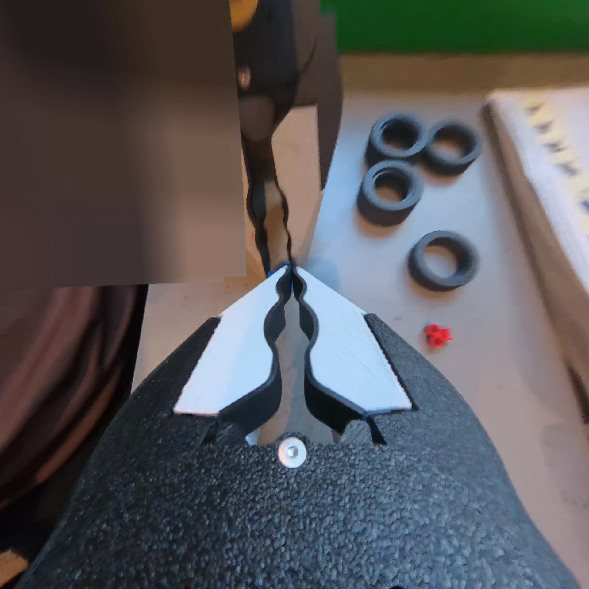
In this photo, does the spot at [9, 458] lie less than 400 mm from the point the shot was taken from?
yes
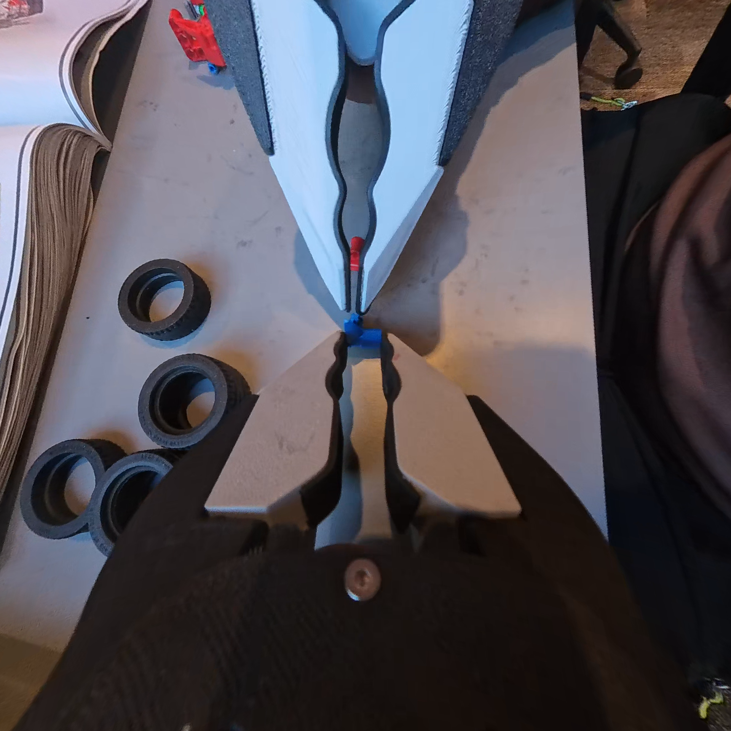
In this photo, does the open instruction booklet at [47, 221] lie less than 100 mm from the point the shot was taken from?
no
